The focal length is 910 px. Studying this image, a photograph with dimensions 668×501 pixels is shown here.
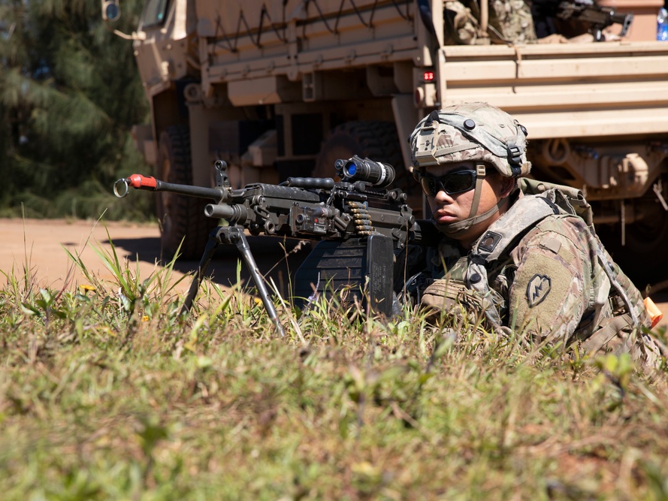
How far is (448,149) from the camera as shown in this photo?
333cm

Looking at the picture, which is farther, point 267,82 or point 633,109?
point 267,82

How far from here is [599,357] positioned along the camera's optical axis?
2253 mm

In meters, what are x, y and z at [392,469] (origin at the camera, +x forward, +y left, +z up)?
(1.81, -0.12, -0.44)

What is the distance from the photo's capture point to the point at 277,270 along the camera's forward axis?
7.53 m

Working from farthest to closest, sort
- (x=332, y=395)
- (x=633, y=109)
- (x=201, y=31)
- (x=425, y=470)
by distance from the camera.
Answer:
1. (x=201, y=31)
2. (x=633, y=109)
3. (x=332, y=395)
4. (x=425, y=470)

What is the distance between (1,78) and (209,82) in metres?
7.57

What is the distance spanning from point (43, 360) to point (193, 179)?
5979mm

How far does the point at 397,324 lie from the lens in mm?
2984

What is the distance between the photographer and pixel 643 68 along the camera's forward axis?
17.2 feet

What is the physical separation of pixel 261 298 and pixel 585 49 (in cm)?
291

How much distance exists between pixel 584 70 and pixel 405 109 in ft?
3.40

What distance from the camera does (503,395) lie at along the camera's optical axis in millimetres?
2123

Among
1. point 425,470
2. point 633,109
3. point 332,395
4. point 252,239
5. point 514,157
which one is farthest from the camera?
point 252,239

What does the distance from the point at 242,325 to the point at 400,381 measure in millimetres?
815

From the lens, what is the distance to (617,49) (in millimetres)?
5170

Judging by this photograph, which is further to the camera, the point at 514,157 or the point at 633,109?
the point at 633,109

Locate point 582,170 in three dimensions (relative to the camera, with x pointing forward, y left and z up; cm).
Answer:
(529, -145, 47)

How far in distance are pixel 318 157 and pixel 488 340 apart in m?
3.55

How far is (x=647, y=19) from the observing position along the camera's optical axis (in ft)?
20.4

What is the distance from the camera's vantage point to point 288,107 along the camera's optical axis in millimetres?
6821

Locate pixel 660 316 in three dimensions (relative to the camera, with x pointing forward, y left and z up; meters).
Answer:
(3.47, -1.25, -0.25)

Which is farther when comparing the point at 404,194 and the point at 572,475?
the point at 404,194
